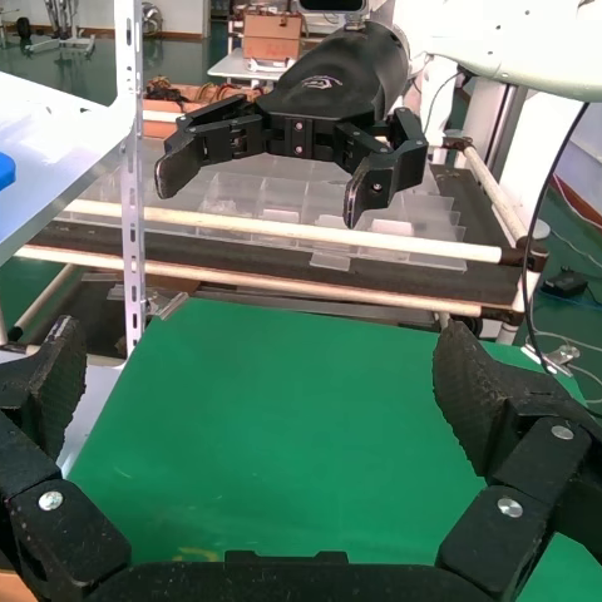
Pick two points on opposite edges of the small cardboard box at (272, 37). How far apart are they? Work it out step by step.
Real size ~ 34.6 cm
Edge pixels: (243, 36), (300, 38)
Apparent size = sqrt((300 - 243)**2 + (38 - 36)**2) = 57 px
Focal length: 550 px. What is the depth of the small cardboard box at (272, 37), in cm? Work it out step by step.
Distance = focal length * real size / apparent size = 550 * 34.6 / 57 = 333.9 cm
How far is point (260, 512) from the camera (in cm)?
54.2
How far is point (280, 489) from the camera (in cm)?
56.5
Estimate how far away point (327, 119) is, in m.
0.31
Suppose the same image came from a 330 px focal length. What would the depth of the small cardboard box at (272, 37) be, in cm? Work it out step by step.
Distance = focal length * real size / apparent size = 330 * 34.6 / 57 = 200.3 cm
